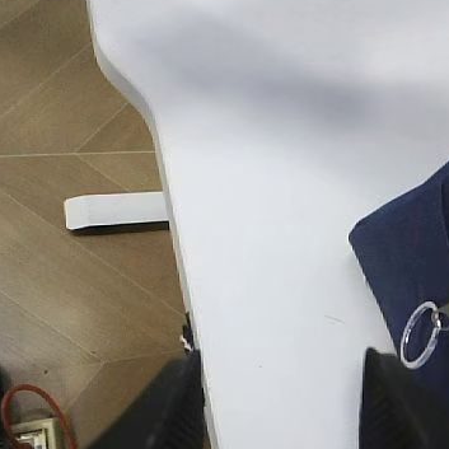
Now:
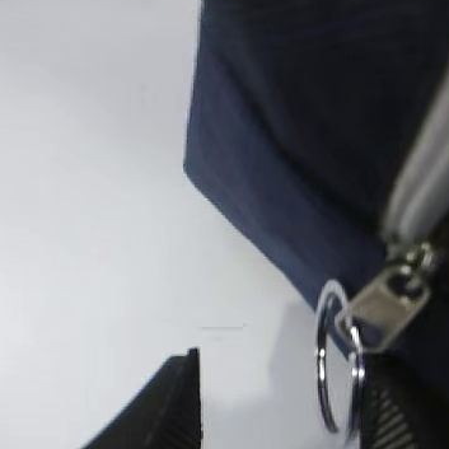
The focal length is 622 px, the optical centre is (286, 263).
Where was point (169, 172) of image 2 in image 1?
[323, 235]
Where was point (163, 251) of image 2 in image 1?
[311, 274]
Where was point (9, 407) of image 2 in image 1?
[220, 325]
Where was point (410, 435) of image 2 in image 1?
on the gripper
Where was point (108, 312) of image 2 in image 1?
[277, 295]
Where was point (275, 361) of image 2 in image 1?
[355, 350]
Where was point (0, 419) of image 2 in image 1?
[215, 329]
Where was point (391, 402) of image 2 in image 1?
on the gripper
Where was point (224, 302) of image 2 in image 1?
[336, 311]
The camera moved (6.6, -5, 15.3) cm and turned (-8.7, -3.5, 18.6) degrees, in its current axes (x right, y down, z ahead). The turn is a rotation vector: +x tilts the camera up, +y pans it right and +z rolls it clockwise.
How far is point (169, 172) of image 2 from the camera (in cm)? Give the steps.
In image 1: (323, 235)
Lens distortion: small
Without the rotation = (323, 235) rotated by (8.7, 3.5, -18.6) degrees = (335, 123)
Disparity in x = 335 − 169 = 166 px
Pixels from centre = 335 − 286 = 49 px
Depth = (focal length × move right − pixels from centre × move ahead) ÷ disparity = (622 × 6.6 − 49 × 15.3) ÷ 166 = (4105.2 − 749.7) ÷ 166 = 3355.5 ÷ 166 = 20.2 cm
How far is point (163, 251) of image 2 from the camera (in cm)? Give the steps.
In image 1: (311, 274)
Lens distortion: small
Without the rotation = (311, 274) rotated by (8.7, 3.5, -18.6) degrees = (336, 166)
Disparity in x = 336 − 163 = 173 px
Pixels from centre = 336 − 286 = 50 px
Depth = (focal length × move right − pixels from centre × move ahead) ÷ disparity = (622 × 6.6 − 50 × 15.3) ÷ 173 = (4105.2 − 765) ÷ 173 = 3340.2 ÷ 173 = 19.3 cm
